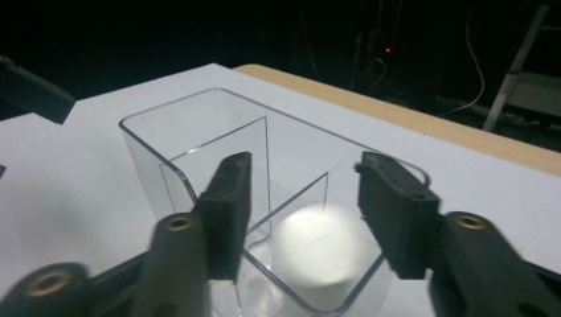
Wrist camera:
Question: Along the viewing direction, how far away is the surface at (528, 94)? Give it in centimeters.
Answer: It's 116.1 cm away.

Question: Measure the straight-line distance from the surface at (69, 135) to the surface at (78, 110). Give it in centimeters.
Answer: 7.7 cm or so.

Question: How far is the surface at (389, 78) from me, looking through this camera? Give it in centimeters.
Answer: Approximately 177.8 cm.

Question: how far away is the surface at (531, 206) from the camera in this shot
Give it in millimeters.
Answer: It's roughly 225 mm from the lens.

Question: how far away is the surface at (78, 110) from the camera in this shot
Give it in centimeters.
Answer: Close to 39.7 cm.

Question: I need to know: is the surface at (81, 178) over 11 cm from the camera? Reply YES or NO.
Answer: YES

